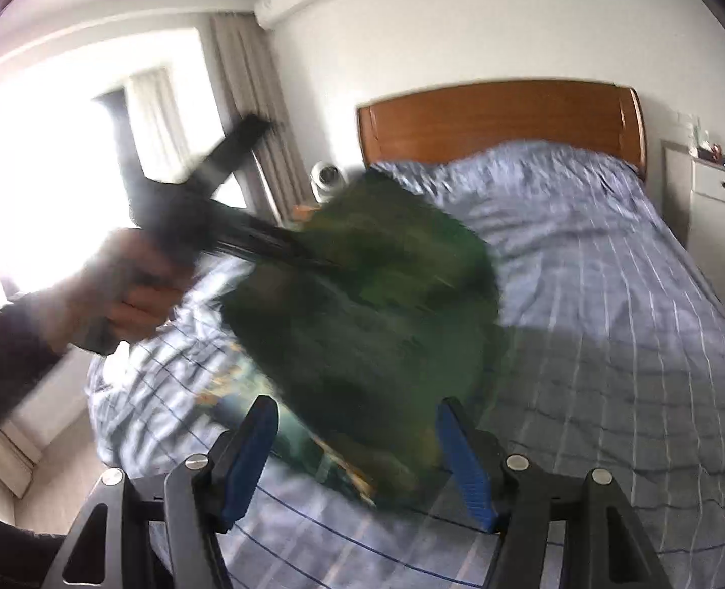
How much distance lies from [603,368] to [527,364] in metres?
0.102

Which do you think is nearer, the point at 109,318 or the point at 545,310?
the point at 109,318

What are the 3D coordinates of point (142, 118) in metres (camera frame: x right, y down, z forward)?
(-2.048, -1.724, 2.037)

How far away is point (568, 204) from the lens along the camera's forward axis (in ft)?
3.045

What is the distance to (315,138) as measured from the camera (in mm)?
2347

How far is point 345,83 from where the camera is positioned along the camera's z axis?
192.9 centimetres

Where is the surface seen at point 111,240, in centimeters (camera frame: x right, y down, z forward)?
(-16.7, -4.0, 15.6)

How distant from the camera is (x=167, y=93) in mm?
2041

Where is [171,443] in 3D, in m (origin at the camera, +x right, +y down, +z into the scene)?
(-0.274, 0.208, 0.346)

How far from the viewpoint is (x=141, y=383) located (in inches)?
19.02

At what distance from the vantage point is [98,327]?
6.67 inches

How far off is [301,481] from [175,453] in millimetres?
207

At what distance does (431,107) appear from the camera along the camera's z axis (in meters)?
1.608

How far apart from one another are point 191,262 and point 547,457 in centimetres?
33.3

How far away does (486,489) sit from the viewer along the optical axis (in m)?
0.063

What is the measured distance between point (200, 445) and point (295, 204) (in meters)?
2.418

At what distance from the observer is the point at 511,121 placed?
138.0 cm

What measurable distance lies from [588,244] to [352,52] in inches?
81.75

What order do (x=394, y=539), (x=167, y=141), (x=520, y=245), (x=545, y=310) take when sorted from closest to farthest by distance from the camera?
(x=394, y=539) → (x=545, y=310) → (x=520, y=245) → (x=167, y=141)

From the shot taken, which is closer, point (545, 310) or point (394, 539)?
point (394, 539)

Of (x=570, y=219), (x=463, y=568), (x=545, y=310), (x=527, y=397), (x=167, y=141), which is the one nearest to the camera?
(x=463, y=568)

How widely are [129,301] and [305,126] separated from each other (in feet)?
8.506
